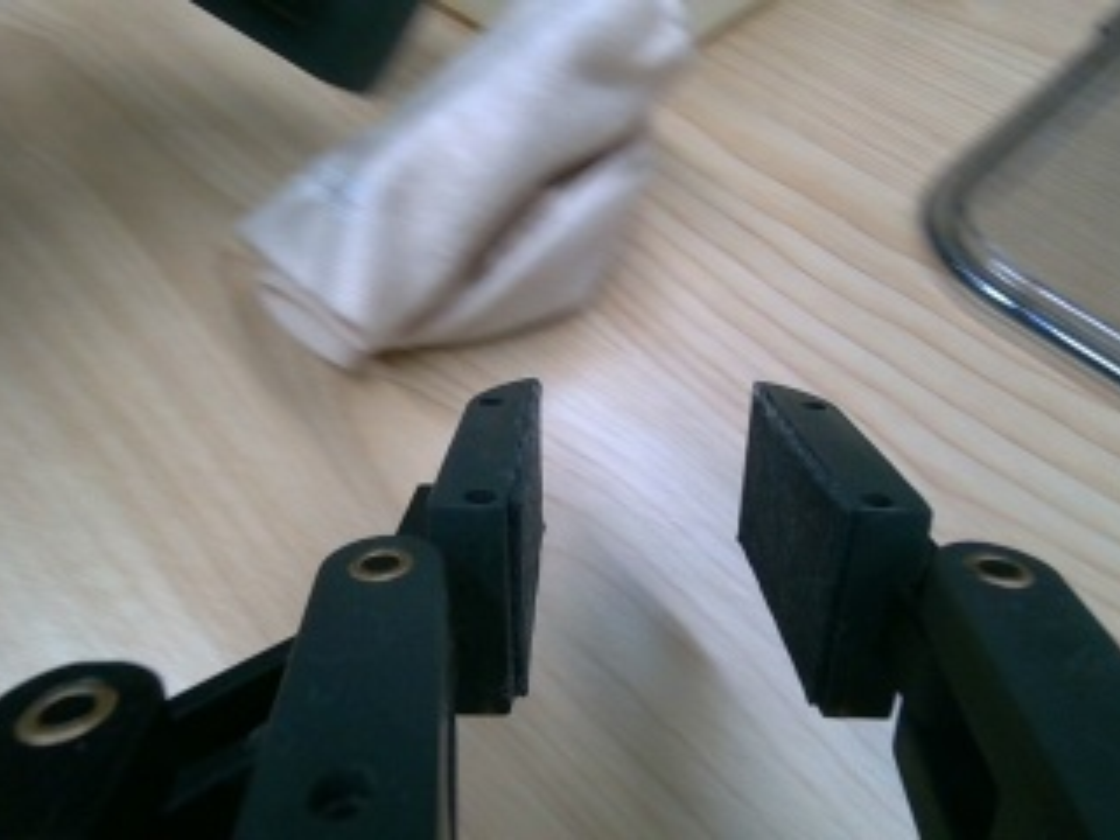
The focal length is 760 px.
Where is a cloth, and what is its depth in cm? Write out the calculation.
Location: (474, 194)
Edges: (416, 86), (590, 297)
Span in the image = √((590 - 416)² + (297 - 86)²) = 273 px
True span ≈ 5.2 cm
Distance = focal length × true span / span in the image = 760 × 5.2 / 273 = 14.5 cm
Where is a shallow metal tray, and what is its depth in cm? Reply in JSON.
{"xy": [1104, 351], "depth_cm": 15.7}
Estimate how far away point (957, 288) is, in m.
0.17
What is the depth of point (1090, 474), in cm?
14.2
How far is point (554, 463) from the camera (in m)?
0.14
